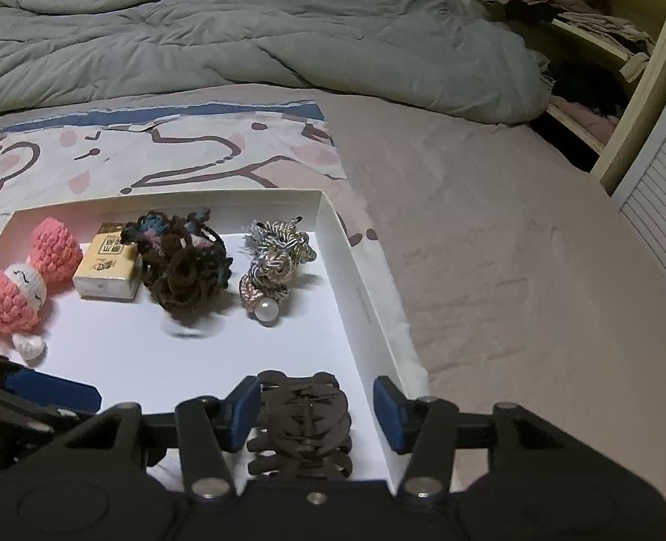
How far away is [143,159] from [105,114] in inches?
8.08

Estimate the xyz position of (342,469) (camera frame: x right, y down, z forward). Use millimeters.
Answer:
(6, 111, 181)

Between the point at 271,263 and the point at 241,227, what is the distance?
9.1 cm

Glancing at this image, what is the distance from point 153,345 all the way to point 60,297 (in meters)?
0.105

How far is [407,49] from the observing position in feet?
2.456

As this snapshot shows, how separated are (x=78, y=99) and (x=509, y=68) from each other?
1003mm

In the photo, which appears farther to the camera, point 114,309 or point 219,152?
point 219,152

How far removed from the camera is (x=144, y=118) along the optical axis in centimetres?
48.2

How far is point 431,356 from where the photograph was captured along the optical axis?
311mm

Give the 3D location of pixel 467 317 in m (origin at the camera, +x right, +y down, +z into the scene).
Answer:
(0.137, 0.047, 0.350)

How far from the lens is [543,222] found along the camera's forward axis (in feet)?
1.703

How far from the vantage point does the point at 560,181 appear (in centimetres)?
64.8

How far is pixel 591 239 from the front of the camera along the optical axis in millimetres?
523

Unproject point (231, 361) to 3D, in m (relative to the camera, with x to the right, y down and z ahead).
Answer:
(-0.073, 0.065, 0.246)

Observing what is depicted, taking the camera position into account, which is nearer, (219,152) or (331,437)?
(331,437)

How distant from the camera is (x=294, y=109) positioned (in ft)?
1.879

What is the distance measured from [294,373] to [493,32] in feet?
3.368

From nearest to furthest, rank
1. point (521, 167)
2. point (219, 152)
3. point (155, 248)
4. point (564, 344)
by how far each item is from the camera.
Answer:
point (155, 248) < point (564, 344) < point (219, 152) < point (521, 167)

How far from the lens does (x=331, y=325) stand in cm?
28.8

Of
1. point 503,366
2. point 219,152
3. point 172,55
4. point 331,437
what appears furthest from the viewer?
point 172,55

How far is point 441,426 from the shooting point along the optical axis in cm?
7.7

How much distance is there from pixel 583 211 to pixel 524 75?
42.9 centimetres
